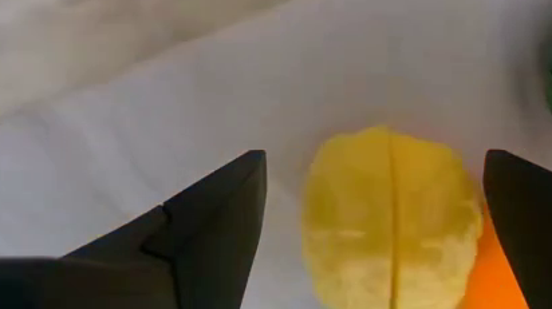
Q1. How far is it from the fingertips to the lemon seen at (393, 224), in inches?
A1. About 0.5 in straight-line.

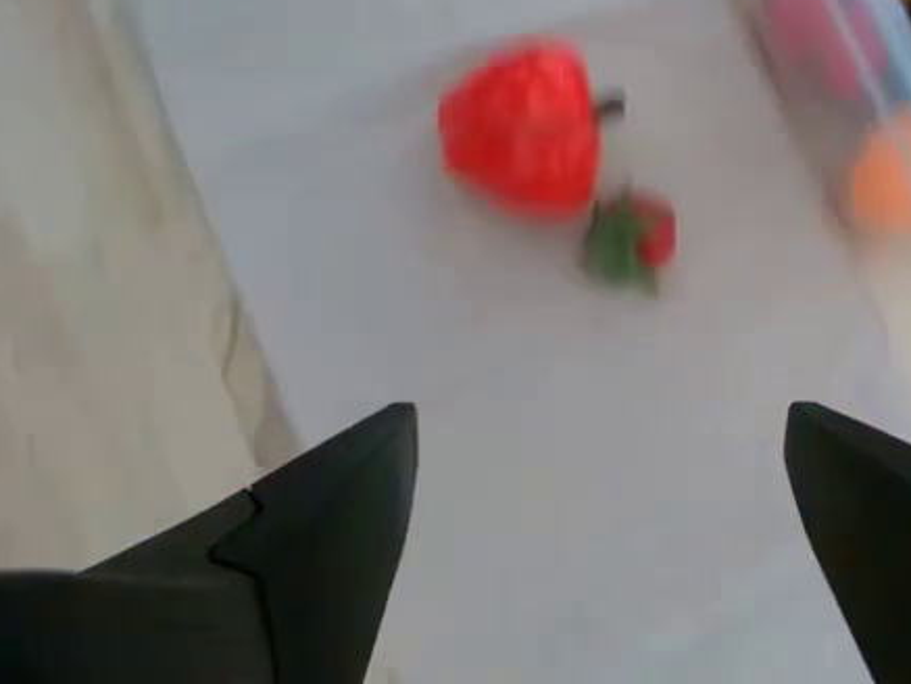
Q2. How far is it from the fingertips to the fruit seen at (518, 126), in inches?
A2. About 5.5 in straight-line.

